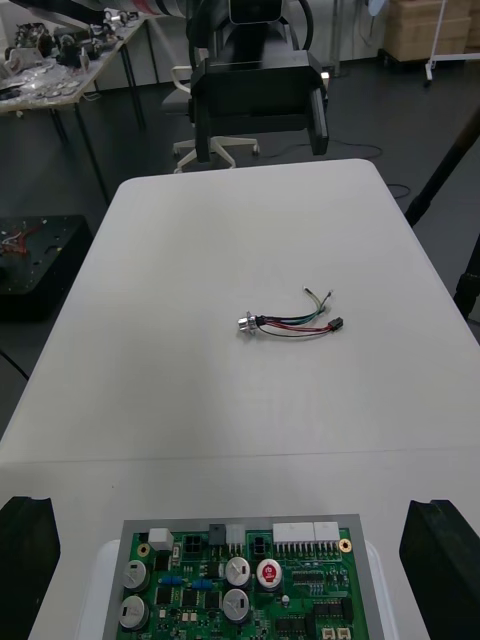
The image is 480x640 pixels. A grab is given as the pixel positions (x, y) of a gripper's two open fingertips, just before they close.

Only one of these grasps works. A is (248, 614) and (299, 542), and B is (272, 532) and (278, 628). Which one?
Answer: B

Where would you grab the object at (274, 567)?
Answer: [[270, 548], [276, 608]]

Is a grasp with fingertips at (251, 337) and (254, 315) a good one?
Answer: Yes

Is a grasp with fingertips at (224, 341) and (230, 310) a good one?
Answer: No

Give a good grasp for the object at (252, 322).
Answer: [[244, 314], [267, 336]]

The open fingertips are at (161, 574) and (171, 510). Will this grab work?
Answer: Yes

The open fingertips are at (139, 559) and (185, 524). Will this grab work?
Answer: Yes

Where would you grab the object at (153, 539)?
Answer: [[162, 562], [163, 520]]

